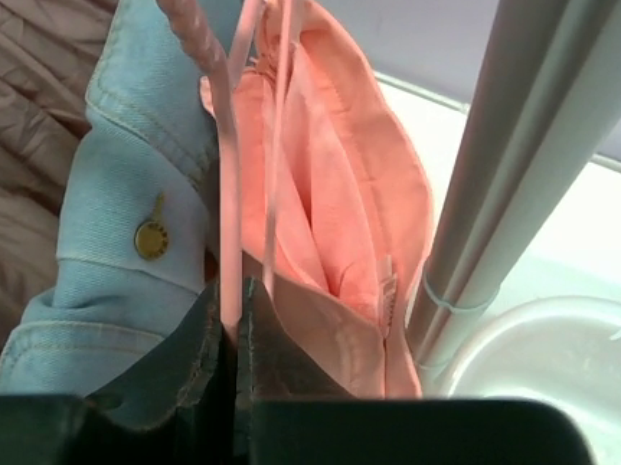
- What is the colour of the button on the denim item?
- Brass or gold
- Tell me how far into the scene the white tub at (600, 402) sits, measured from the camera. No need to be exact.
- 46 cm
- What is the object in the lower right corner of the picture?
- A white, round-rimmed tub
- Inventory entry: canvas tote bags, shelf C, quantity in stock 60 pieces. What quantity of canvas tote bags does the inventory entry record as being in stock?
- The inventory entry records 60 pieces in stock.
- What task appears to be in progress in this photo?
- Handling a fabric bag
